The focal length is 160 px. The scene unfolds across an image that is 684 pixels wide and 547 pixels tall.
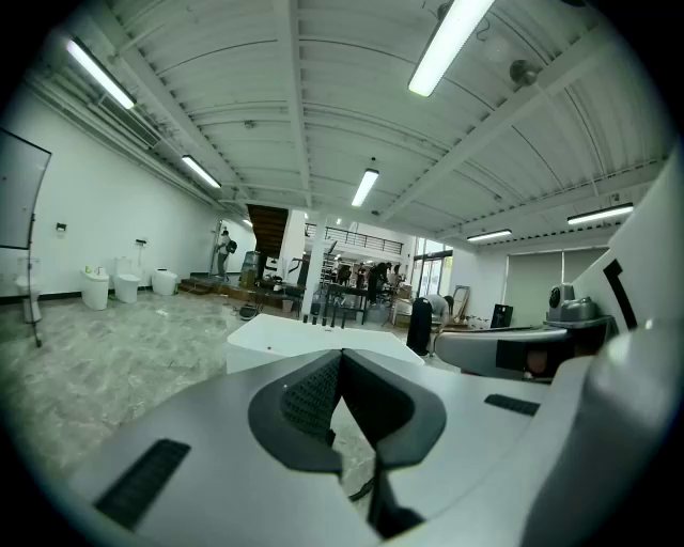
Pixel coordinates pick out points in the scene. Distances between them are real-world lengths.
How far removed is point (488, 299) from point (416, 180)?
4.606m

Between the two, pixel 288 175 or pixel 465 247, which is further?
pixel 465 247

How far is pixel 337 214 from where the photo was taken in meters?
4.156

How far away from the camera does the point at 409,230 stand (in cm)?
443.8

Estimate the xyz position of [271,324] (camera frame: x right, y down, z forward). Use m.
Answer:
(-0.718, 0.560, 1.553)

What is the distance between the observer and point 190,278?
3562mm

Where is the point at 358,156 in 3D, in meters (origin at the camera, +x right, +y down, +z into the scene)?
(0.261, -1.721, 2.130)

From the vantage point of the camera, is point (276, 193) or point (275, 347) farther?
point (276, 193)

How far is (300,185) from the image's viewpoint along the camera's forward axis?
10.585ft

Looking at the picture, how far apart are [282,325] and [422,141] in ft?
8.915

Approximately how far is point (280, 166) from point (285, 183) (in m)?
0.621

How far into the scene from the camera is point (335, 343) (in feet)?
5.202

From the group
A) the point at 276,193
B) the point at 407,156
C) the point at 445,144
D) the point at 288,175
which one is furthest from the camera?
the point at 276,193

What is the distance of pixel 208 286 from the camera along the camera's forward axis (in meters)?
3.609

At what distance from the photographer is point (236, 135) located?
5.664 ft

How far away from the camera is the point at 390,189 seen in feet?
9.449

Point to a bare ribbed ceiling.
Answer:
[268, 97]

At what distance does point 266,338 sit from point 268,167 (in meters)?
2.947
